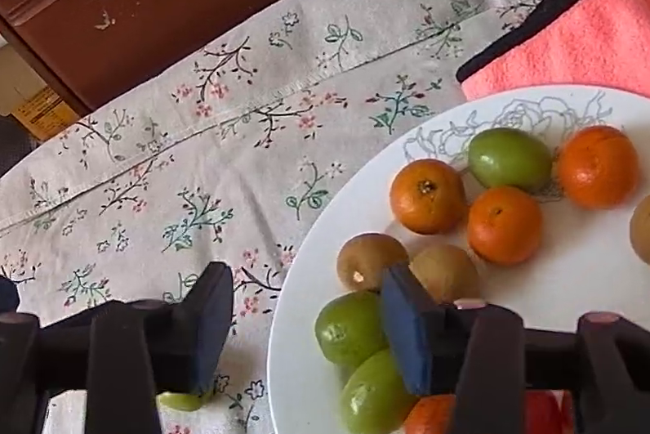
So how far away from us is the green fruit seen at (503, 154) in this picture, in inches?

approx. 9.0 in

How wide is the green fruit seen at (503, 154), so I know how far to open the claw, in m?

approx. 0.023 m

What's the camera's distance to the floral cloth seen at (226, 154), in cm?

approx. 36.4 cm

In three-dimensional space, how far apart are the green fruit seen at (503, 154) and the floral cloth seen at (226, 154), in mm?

approx. 183 mm

